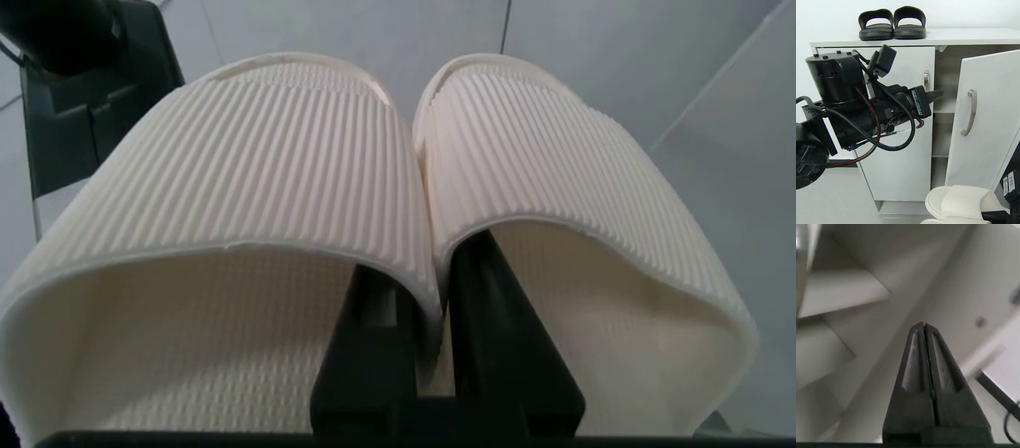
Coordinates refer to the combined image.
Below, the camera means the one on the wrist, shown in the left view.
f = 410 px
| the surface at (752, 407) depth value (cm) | 28.7 |
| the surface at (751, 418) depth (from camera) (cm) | 29.0 |
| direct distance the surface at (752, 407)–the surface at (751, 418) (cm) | 1.0 |
